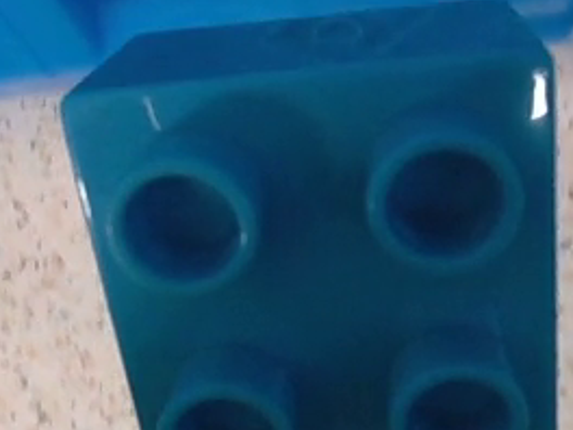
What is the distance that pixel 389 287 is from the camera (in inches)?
2.48

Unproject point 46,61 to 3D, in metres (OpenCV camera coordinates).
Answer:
(-0.048, -0.031, 0.177)

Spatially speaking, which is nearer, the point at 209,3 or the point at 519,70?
the point at 519,70

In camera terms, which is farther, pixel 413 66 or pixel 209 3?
pixel 209 3

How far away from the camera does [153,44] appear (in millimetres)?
71

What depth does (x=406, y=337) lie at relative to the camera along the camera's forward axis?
0.064m

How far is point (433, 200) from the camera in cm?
6.2

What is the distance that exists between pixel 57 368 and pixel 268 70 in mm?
208

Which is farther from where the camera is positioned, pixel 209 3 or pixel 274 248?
pixel 209 3

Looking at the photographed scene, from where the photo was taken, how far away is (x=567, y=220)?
0.211 m

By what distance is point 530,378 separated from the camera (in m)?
0.065

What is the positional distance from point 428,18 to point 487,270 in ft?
0.069

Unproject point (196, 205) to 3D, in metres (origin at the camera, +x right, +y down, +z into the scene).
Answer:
(-0.006, -0.001, 0.062)

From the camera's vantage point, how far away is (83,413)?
24.9 centimetres

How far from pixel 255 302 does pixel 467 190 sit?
0.018 m

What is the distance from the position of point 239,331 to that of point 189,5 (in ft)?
0.403

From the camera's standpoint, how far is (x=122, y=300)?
65mm

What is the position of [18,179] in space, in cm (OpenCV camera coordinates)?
(-7.6, -1.0, 25.1)

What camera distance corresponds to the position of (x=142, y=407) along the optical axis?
0.068 meters
